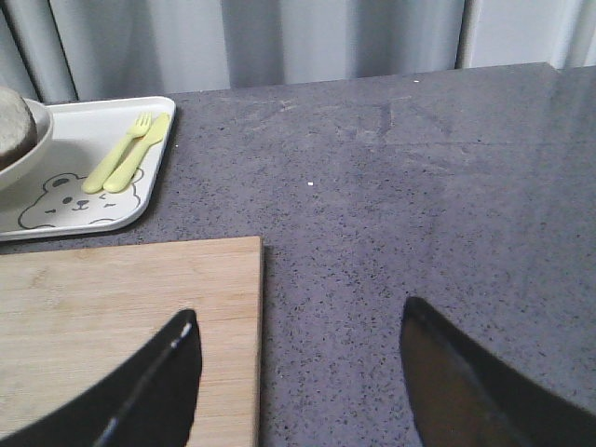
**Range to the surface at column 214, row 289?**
34.2 cm

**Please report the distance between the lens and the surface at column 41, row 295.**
34.8 cm

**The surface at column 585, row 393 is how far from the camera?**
27.9 cm

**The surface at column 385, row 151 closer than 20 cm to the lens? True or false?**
false

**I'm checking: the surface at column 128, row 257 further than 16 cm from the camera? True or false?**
true

